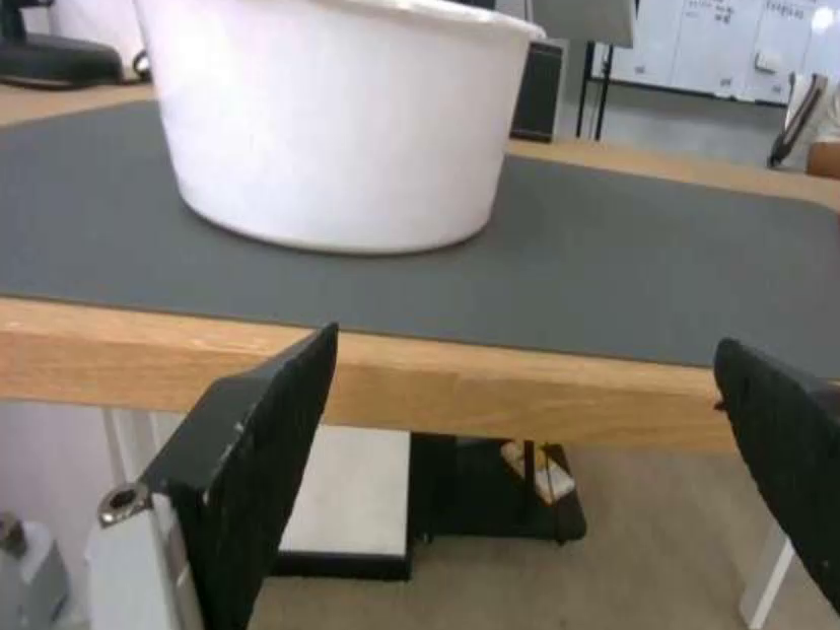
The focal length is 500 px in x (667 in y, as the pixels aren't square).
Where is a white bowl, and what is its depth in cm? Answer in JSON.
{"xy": [336, 118], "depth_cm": 22.5}
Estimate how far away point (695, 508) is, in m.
1.484
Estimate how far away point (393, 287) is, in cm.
24.5
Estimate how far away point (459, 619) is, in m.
1.092
